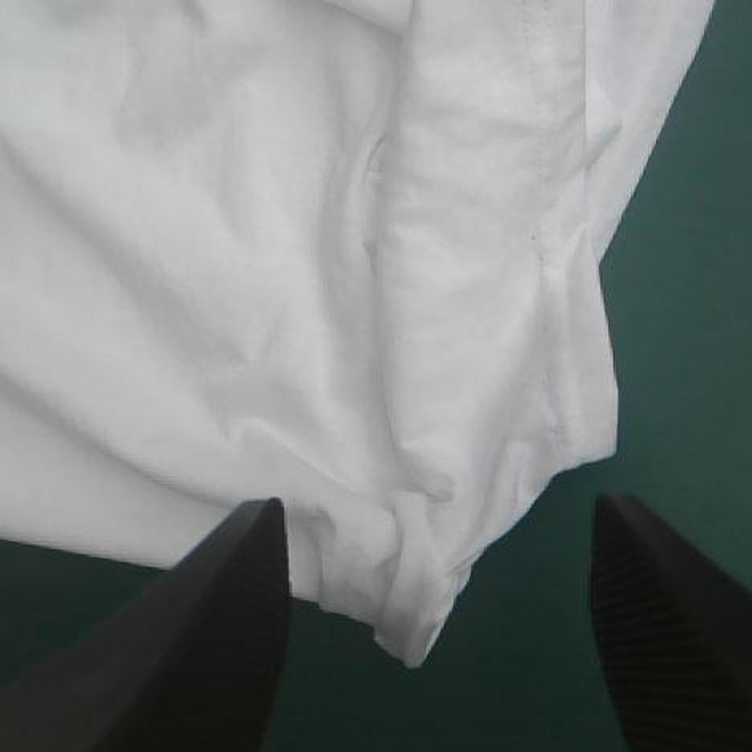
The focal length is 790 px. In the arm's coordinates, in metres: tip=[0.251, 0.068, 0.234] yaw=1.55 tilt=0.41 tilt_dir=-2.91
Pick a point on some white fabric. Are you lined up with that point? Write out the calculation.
White fabric: pixel (248, 248)
Spot straight below the gripper: (467, 461)
Error right in the picture ≈ -0.080 m
Error up in the picture ≈ 0.071 m
Picture right, in the arm's axes = (cos(yaw), sin(yaw)) = (cos(1.55), sin(1.55)) = (0.021, 1.000)
Picture up, in the arm's axes = (-sin(yaw), cos(yaw)) = (-1.000, 0.021)
Move = error right · picture right + error up · picture up = -0.080 · (0.021, 1.000) + 0.071 · (-1.000, 0.021) = (-0.073, -0.079) m
New position = tip + move = (0.251, 0.068) + (-0.073, -0.079) = (0.178, -0.011) m
Length of the move = √((-0.073)² + (-0.079)²) = 0.108 m
Lined up (within 0.02 m)? 0.108 ≥ 0.02, so no
